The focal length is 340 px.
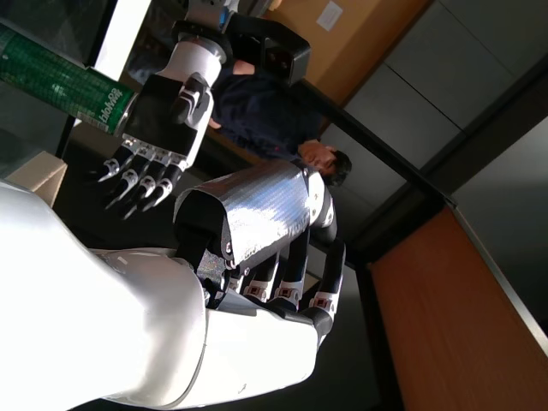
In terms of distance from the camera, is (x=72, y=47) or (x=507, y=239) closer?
(x=72, y=47)

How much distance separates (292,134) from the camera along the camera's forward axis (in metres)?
1.71

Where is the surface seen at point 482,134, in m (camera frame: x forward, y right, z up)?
(2.194, 1.352, 0.478)

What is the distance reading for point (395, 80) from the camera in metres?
2.18

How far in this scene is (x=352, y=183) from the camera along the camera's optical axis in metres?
2.51

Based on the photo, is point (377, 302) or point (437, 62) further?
point (437, 62)

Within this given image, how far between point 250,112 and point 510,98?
1.73 meters

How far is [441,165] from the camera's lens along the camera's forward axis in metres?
2.37

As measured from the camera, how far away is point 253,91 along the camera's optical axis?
1.58m

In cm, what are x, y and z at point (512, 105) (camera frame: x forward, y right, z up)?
(211.7, 149.8, 64.8)

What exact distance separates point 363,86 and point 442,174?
80.7 centimetres

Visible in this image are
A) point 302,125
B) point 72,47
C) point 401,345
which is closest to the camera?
point 72,47

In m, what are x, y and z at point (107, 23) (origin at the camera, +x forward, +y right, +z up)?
(0.487, -0.246, 0.269)

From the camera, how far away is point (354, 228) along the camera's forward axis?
2.69 m

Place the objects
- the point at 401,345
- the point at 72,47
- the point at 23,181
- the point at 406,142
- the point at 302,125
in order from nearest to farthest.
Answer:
1. the point at 23,181
2. the point at 72,47
3. the point at 401,345
4. the point at 302,125
5. the point at 406,142

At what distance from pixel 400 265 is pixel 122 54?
0.77 meters

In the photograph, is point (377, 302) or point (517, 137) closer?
point (377, 302)

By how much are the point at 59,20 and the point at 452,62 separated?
90.24 inches

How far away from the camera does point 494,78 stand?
2118 millimetres

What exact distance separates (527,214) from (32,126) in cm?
259.5

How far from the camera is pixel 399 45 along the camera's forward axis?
207.6 cm

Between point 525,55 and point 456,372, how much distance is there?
90.01 inches

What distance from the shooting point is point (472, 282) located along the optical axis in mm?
611
